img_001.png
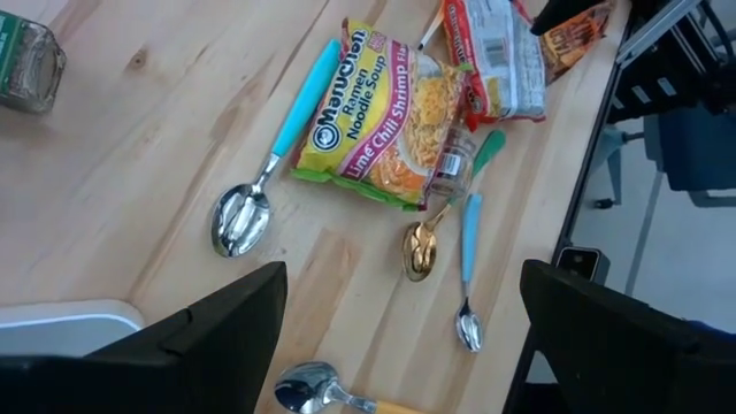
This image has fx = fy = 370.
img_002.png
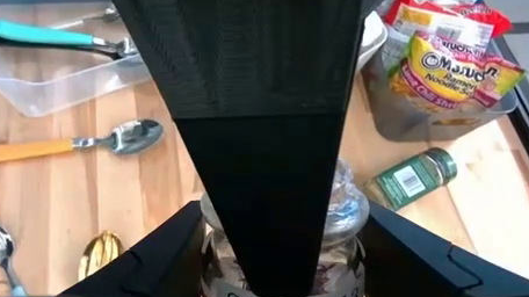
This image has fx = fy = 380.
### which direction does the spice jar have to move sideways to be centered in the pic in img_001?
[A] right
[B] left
A

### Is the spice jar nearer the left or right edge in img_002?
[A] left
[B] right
B

